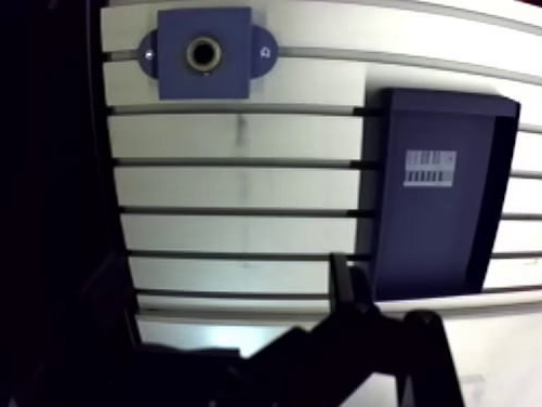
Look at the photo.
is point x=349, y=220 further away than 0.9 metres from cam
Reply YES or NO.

NO.

